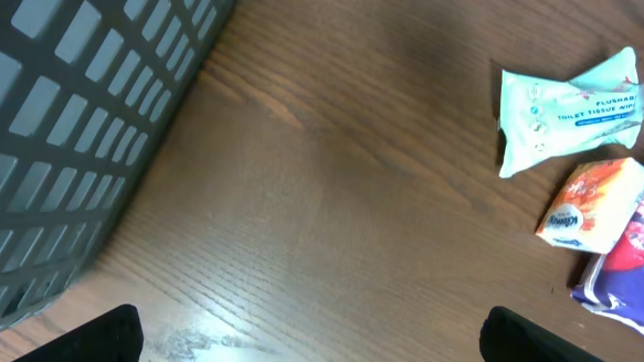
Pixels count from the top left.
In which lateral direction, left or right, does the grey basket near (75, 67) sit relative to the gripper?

left

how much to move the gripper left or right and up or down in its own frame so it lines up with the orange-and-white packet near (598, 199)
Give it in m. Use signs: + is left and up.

(-0.218, -0.045)

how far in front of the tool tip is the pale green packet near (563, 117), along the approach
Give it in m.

0.208

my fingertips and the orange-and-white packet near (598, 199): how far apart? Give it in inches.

11.1

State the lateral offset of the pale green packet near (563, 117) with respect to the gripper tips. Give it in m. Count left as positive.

-0.199

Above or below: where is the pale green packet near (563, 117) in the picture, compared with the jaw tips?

above

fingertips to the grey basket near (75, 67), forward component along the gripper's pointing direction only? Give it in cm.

10.1

